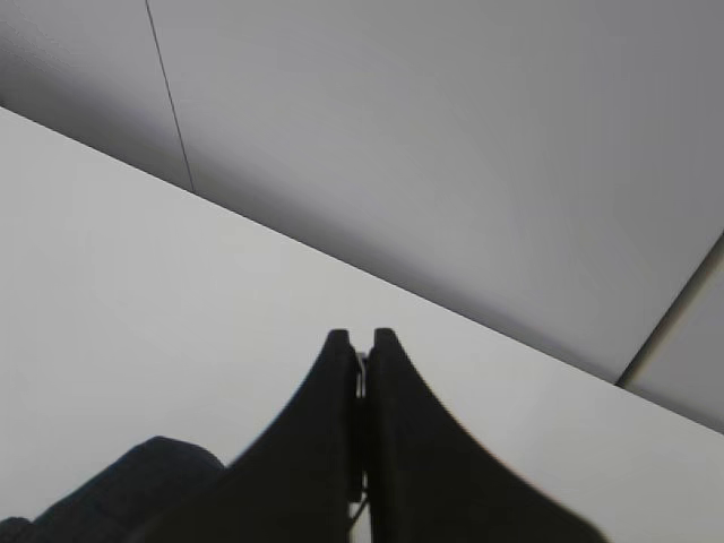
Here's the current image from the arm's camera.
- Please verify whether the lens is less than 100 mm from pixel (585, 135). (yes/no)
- No
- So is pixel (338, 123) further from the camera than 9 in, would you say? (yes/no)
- Yes
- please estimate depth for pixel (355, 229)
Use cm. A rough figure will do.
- Approximately 43 cm
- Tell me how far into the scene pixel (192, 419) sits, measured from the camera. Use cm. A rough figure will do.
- Approximately 34 cm
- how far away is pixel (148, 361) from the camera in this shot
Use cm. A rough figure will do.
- Approximately 37 cm
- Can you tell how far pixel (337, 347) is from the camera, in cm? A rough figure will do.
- Approximately 11 cm
